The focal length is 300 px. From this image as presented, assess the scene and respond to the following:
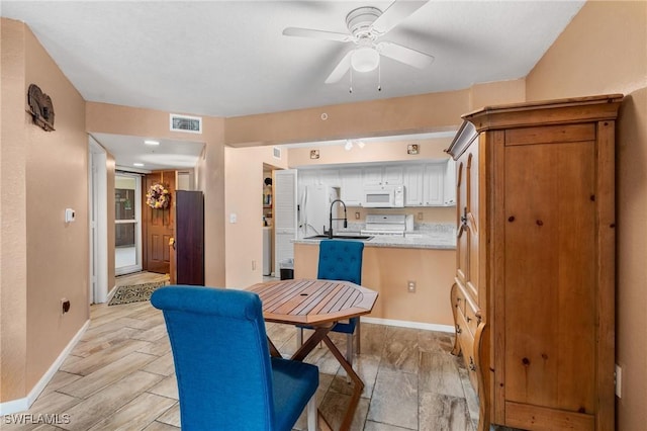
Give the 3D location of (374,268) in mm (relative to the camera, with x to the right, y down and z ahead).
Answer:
(606, 630, 3512)

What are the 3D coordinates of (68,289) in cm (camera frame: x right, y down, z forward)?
(-236, 69, 273)

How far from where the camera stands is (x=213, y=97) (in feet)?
10.5

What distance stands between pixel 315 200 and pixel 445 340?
3.22 meters

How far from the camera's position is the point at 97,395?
209 centimetres

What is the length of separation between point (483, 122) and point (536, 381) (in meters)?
1.36

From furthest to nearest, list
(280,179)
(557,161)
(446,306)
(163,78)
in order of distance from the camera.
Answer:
(280,179), (446,306), (163,78), (557,161)

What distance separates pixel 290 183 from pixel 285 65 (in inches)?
126

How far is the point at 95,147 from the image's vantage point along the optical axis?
3.88 meters

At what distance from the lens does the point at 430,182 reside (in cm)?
519

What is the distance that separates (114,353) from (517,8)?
407 cm

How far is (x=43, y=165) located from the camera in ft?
7.38

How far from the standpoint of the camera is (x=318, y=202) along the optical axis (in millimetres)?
5469

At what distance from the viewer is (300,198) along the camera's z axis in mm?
5648

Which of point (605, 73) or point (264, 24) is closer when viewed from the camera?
point (605, 73)

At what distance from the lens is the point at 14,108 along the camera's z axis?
1.94 metres

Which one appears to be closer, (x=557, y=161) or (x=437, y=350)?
(x=557, y=161)

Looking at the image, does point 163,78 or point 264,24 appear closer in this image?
point 264,24

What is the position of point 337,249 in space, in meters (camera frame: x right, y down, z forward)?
(0.13, 0.32, 2.76)

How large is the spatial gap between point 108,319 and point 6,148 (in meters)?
2.43

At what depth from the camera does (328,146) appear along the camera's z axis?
5363 mm

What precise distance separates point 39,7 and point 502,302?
315cm

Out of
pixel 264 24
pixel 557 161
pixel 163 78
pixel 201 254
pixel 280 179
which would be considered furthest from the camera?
pixel 280 179
